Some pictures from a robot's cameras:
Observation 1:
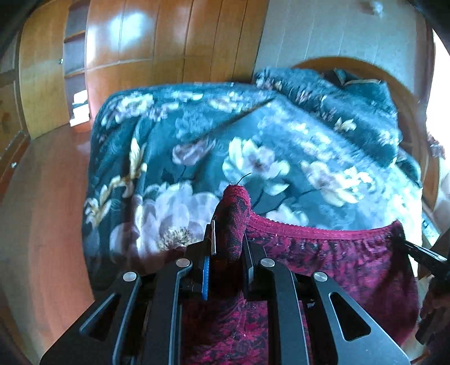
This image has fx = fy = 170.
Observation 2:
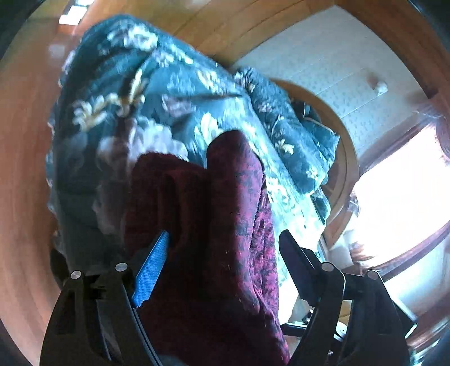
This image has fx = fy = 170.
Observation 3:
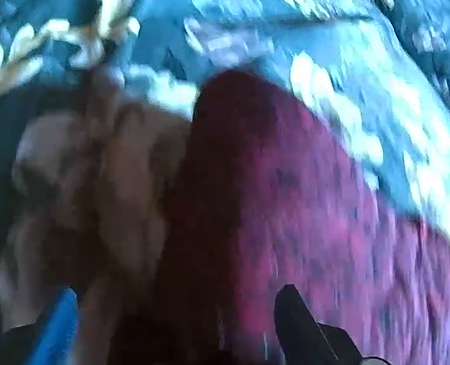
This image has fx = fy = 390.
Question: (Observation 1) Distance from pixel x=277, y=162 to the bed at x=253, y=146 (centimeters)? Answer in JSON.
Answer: {"value_cm": 8.6}

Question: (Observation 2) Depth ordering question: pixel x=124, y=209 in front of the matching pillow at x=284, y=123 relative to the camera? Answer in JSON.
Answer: {"value": true}

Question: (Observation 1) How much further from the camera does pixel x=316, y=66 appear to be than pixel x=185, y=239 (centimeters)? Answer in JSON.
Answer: {"value_cm": 111.9}

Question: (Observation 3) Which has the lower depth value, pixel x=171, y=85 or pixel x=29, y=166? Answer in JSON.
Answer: {"value": "pixel x=29, y=166"}

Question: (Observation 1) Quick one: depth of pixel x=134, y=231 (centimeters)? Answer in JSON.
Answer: {"value_cm": 22.8}

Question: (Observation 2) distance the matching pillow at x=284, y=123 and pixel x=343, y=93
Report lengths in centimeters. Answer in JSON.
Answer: {"value_cm": 117.8}

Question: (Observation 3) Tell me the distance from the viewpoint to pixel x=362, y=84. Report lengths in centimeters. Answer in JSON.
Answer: {"value_cm": 62.6}

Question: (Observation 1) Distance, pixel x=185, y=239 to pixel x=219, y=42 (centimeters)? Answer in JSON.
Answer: {"value_cm": 228.2}

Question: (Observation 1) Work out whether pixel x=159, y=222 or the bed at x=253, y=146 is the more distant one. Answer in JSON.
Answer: {"value": "bed at x=253, y=146"}

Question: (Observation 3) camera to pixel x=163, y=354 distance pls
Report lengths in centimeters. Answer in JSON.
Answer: {"value_cm": 16.6}

